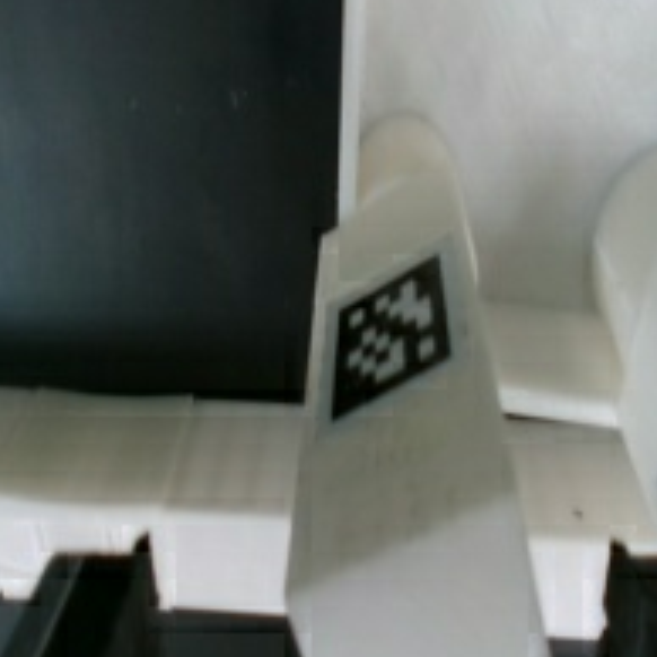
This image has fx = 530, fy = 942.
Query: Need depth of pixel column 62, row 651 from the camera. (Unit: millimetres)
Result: about 69 millimetres
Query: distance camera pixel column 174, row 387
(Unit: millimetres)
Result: about 172 millimetres
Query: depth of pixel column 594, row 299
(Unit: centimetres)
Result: about 15.0 centimetres
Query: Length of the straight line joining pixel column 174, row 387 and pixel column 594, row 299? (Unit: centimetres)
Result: about 12.7 centimetres
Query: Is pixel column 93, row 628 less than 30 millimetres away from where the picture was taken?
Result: no
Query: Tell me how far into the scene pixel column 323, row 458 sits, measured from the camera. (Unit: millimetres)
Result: about 84 millimetres
